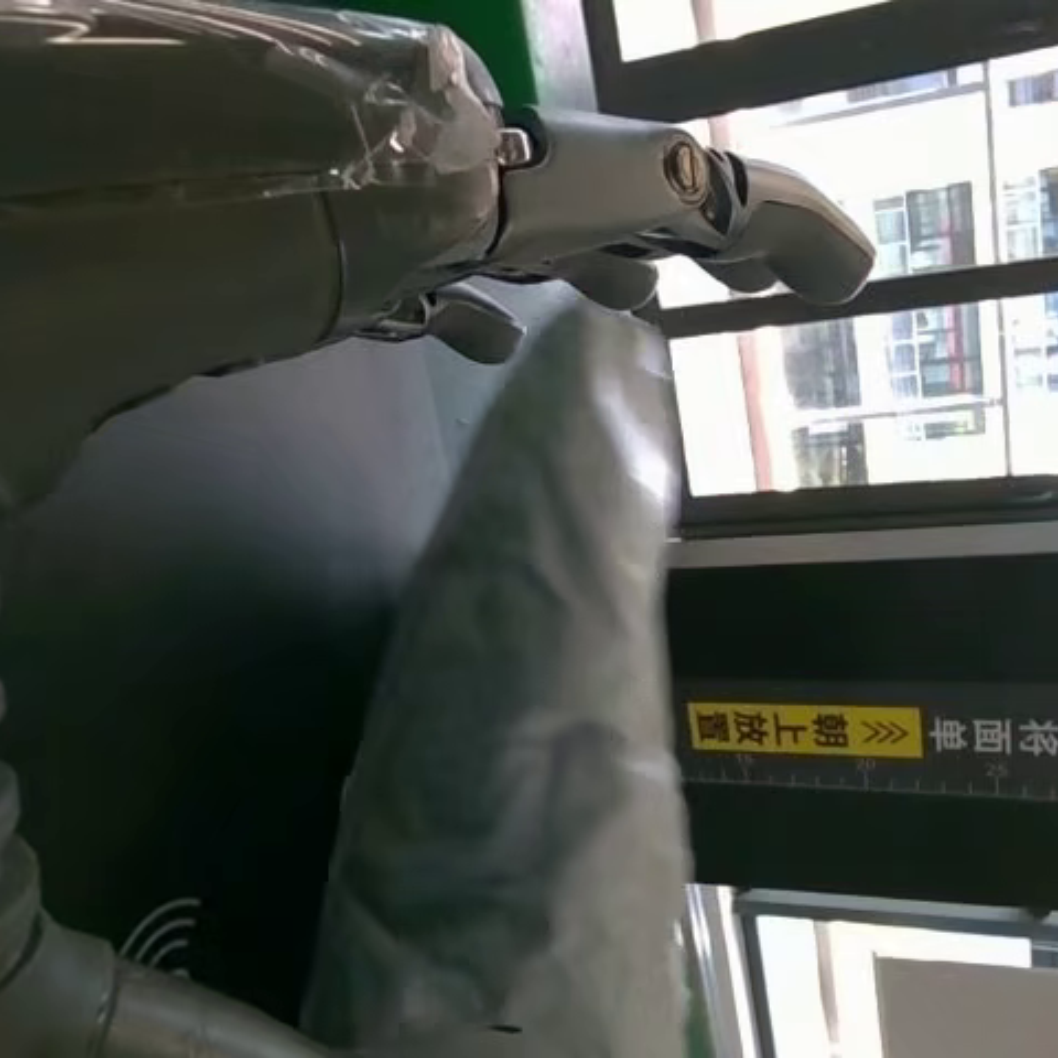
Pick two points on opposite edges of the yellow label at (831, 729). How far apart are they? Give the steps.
Physical size ≈ 8.5 cm
Endpoints: (688, 725), (919, 733)
Size in the image = sqrt((919 - 688)^2 + (733 - 725)^2) = 231 px
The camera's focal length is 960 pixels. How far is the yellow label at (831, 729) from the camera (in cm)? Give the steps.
Depth = focal length * physical size / size in the image = 960 * 8.5 / 231 = 35.3 cm
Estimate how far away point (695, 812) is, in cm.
37.8
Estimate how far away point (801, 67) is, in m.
1.821
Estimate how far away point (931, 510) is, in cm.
197.1
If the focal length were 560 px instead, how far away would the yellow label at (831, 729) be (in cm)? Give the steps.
Depth = focal length * physical size / size in the image = 560 * 8.5 / 231 = 20.6 cm
